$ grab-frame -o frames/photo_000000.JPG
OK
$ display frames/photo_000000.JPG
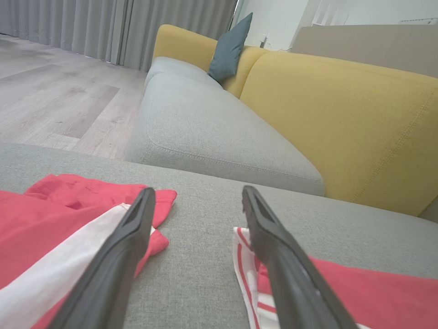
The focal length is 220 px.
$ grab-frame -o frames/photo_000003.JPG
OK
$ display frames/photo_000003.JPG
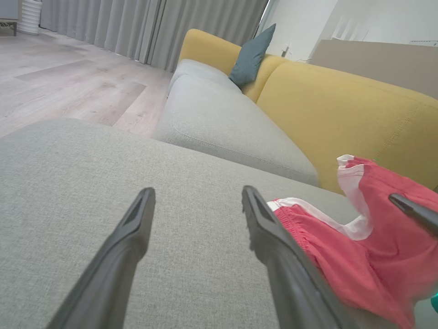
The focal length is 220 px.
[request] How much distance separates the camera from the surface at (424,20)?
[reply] 131 cm or so.
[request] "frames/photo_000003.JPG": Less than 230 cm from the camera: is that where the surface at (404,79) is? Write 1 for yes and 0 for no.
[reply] 1
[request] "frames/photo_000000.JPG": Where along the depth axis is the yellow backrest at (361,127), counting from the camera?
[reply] 67 cm from the camera.
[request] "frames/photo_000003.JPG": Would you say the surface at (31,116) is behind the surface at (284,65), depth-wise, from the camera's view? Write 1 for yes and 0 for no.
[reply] 0
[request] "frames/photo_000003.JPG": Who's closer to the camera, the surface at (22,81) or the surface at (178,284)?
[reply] The surface at (178,284), by the look of it.
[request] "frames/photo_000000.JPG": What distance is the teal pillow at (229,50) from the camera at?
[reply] About 171 cm.
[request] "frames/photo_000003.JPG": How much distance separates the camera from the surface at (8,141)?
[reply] The surface at (8,141) sits about 30 cm away.
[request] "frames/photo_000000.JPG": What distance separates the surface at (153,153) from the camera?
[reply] About 50 cm.
